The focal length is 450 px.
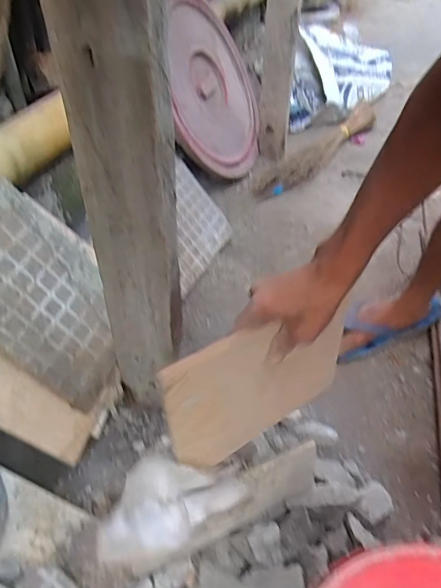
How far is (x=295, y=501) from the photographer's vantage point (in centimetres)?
59.1

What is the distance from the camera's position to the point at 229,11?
130.1 cm

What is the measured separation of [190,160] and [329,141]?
1.529 ft

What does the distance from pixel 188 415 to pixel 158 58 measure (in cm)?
31.9

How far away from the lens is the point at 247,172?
1.20m

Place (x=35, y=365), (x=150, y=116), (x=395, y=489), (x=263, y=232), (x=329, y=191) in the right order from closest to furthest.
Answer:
(x=150, y=116) < (x=35, y=365) < (x=395, y=489) < (x=263, y=232) < (x=329, y=191)

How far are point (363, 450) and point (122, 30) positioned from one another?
0.63 metres

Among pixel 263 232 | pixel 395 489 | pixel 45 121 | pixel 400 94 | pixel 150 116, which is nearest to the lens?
pixel 150 116

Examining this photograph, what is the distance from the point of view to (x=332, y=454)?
2.223 feet

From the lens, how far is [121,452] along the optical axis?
0.68 meters

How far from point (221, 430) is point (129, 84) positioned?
1.177 feet

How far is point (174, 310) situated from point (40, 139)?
1.180 ft

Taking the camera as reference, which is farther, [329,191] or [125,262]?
[329,191]

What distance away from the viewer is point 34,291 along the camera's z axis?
0.61 metres

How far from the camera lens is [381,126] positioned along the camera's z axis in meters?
1.38

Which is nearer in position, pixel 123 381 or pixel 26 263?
pixel 26 263

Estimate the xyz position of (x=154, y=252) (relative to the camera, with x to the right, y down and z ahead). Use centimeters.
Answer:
(-7.5, -4.7, 51.1)

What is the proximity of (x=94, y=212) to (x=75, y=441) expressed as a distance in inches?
12.02

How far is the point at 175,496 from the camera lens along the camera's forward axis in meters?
0.50

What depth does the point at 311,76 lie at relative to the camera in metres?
1.38

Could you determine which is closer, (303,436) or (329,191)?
(303,436)

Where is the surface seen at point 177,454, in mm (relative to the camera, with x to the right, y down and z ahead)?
(-44, 161, 455)

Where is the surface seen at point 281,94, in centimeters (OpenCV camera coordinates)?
(15.4, -50.2, 113.8)
